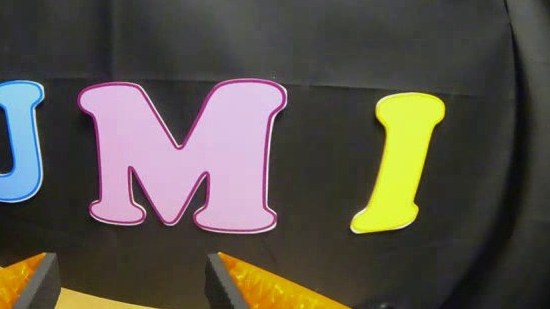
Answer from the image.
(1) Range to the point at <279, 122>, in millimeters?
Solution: approximately 520 millimeters
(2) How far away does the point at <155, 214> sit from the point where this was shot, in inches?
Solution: approximately 21.6 inches
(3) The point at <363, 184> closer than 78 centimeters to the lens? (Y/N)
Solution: Y
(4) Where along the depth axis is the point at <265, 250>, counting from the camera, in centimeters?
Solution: approximately 60.1 centimeters
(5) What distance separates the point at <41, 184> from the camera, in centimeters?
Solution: approximately 50.9 centimeters
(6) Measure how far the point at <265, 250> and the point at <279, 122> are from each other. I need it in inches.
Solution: approximately 11.0 inches
